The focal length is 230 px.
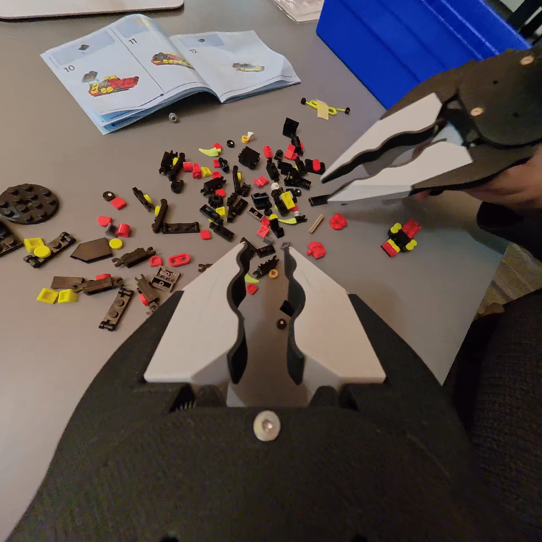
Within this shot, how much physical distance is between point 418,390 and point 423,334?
20.0cm

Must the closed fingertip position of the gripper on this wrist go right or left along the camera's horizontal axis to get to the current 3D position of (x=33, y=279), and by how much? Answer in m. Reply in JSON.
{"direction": "left", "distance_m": 0.154}

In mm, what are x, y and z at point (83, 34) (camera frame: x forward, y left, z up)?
(232, 191, 241)

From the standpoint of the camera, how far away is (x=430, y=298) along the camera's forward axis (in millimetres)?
244

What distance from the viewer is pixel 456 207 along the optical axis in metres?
0.317

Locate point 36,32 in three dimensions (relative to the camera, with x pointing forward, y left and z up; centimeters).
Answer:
(21.6, 22.2, 22.6)

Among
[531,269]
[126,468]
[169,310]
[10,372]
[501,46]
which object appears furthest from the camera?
[531,269]

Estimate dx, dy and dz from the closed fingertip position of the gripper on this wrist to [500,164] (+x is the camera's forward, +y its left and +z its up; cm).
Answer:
(0.4, -15.8, 5.9)

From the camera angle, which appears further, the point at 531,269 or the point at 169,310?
the point at 531,269

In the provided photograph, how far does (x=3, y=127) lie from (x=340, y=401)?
11.52 inches

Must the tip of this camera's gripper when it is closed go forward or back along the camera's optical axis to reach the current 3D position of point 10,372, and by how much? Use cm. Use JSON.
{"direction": "back", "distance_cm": 2.4}

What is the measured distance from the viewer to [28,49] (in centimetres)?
20.6

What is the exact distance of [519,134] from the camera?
5.98 inches

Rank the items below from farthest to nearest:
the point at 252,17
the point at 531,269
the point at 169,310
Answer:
the point at 531,269
the point at 252,17
the point at 169,310

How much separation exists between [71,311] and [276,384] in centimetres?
14.7

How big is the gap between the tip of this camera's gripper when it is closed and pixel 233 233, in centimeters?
6.3

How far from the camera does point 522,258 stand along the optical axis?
5.186ft

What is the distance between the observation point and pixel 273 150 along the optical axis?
254 millimetres

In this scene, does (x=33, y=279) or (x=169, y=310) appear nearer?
(x=169, y=310)

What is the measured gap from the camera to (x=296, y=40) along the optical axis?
1.153 ft

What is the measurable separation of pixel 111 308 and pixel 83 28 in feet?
0.985

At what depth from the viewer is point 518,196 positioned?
8.13 inches

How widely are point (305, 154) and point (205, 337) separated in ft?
0.841

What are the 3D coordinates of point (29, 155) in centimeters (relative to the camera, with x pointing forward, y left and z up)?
(17.4, 18.5, 8.9)

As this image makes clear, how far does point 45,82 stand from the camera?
20.0cm

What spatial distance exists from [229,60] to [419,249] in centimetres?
32.5

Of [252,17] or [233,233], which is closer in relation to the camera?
[233,233]
